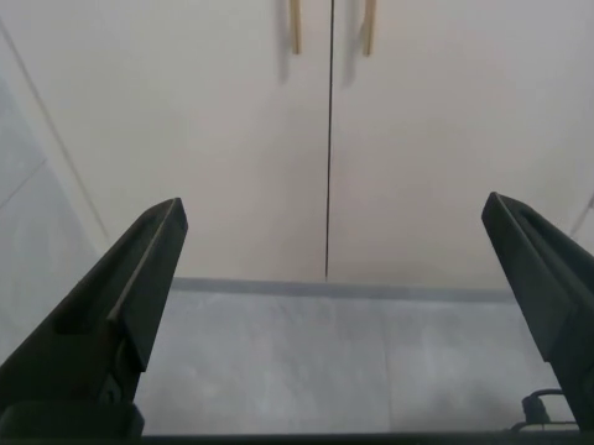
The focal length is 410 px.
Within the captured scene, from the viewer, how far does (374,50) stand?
1.579ft

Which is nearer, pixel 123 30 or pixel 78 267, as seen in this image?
pixel 123 30

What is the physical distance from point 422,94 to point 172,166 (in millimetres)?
382

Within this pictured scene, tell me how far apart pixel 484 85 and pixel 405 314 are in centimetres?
54.5

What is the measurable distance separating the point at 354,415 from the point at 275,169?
19.01 inches

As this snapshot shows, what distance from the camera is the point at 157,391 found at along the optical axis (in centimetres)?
80.5

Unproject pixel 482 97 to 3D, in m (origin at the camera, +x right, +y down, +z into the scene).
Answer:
(0.236, -0.161, 0.511)

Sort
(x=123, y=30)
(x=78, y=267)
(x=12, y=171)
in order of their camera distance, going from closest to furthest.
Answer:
(x=123, y=30) < (x=12, y=171) < (x=78, y=267)

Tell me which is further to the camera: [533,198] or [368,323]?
[368,323]

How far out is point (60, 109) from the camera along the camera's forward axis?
584mm

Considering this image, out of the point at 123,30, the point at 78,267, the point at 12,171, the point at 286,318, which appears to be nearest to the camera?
the point at 123,30

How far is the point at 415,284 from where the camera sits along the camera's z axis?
78.8 centimetres

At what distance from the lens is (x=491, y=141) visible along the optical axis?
55.3cm

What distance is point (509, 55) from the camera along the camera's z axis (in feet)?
1.55

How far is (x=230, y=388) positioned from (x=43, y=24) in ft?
2.21

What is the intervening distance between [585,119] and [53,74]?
708mm

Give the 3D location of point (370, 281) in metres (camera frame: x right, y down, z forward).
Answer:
(0.144, 0.115, 0.790)

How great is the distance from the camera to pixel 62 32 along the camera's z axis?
1.656 feet

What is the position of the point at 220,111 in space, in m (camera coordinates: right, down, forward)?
(-0.105, -0.152, 0.560)

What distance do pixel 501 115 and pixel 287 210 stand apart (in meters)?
0.35

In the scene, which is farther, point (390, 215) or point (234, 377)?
point (234, 377)

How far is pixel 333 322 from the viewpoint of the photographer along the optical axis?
893 millimetres

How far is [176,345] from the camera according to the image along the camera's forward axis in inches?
34.48
